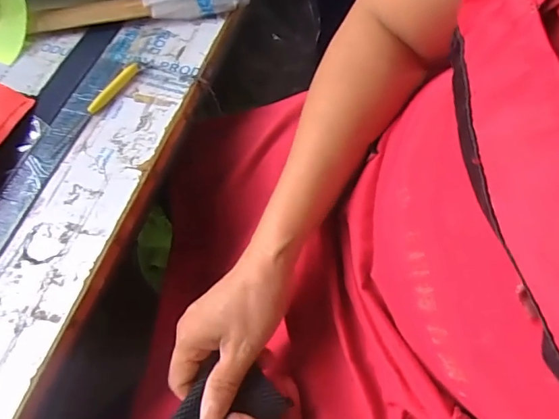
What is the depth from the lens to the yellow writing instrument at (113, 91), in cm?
46.2
